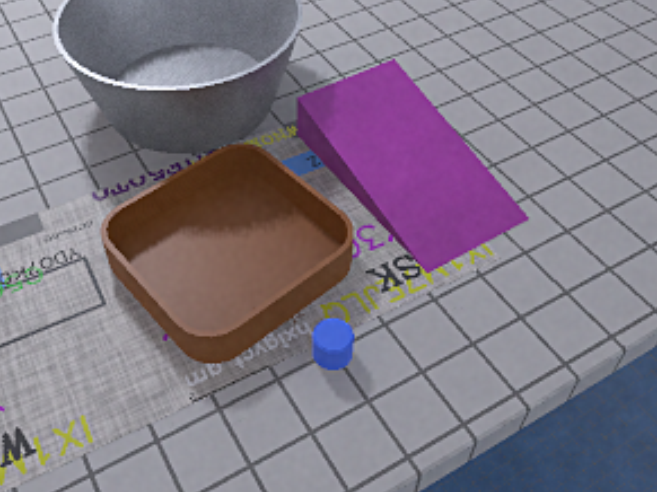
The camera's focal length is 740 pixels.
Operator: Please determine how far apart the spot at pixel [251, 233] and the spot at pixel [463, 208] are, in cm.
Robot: around 16.0cm
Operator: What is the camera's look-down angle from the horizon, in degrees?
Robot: around 50 degrees
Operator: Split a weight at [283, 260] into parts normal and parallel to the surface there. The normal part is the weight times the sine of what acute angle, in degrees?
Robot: around 90 degrees
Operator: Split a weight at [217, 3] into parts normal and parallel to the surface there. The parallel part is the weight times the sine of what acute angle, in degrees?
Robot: around 73 degrees
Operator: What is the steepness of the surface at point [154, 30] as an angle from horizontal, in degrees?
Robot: around 73 degrees
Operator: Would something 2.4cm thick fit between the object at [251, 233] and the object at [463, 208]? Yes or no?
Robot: yes
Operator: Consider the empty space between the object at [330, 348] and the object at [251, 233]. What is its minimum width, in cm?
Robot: around 2.5cm
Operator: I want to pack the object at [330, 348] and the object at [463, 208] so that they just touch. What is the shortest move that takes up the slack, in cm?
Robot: around 8.2cm
